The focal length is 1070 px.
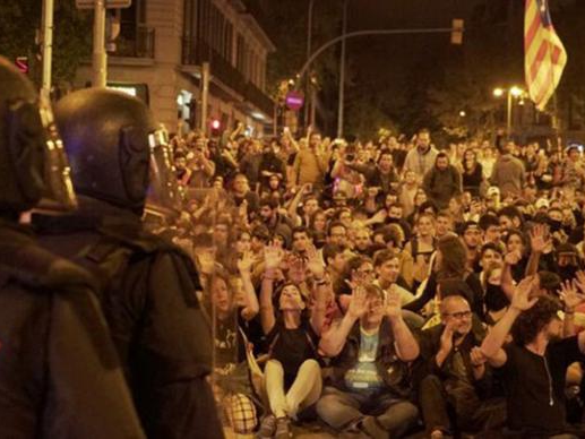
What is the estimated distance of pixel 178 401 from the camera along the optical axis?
2.36 m

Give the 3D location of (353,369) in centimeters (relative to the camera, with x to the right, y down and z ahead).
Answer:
(45, 110, 785)

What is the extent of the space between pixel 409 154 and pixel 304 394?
9.65m

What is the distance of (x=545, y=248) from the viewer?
33.8 ft

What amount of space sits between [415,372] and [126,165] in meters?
5.29

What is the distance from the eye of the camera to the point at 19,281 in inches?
71.4

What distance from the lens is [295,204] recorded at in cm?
1404

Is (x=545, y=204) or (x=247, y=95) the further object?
(x=247, y=95)

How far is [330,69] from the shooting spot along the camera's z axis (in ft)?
214

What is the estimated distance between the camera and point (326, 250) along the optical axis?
10083 mm

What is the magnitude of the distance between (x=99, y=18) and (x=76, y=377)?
12075 millimetres

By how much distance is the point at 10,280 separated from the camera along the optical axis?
71.7 inches

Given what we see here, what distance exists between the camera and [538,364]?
6955 millimetres

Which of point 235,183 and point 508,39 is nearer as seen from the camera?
point 235,183

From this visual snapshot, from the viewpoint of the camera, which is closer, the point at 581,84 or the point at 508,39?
the point at 581,84

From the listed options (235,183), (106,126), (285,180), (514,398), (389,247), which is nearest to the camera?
(106,126)

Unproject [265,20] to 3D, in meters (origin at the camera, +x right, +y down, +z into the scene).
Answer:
(-1.38, -10.06, 54.14)

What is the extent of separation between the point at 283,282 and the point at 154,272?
6030mm

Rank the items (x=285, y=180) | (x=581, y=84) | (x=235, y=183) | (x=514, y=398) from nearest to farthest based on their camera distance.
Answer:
(x=514, y=398), (x=235, y=183), (x=285, y=180), (x=581, y=84)

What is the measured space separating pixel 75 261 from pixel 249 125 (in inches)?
2100

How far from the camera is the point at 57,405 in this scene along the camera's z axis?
6.07 ft

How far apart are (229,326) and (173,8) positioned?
3162cm

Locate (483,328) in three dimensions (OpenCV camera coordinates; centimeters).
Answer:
(141, 81, 793)
